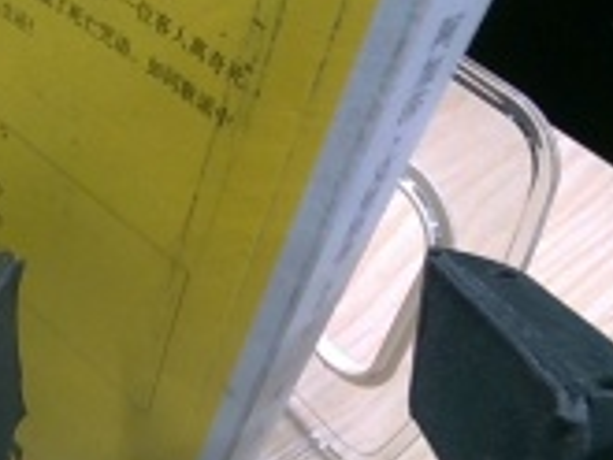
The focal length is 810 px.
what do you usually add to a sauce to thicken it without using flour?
cornstarch mixed with water
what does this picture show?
it's a close-up of a yellow book with a pale spine between dark gripper fingers, with curved metal bars and a light wood-look surface behind it.
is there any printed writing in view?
yes, there are printed characters.
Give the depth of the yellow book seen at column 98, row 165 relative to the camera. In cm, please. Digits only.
11.9
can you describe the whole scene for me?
a yellow book with dark printed characters fills the left side, with its pale spine running diagonally through the view. behind it there's a shiny, rounded metal frame on a light wood-look surface. dark gripper fingers show at the left and right edges, and the top right corner is black.
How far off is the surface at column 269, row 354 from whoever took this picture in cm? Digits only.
11.3
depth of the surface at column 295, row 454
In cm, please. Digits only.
27.7
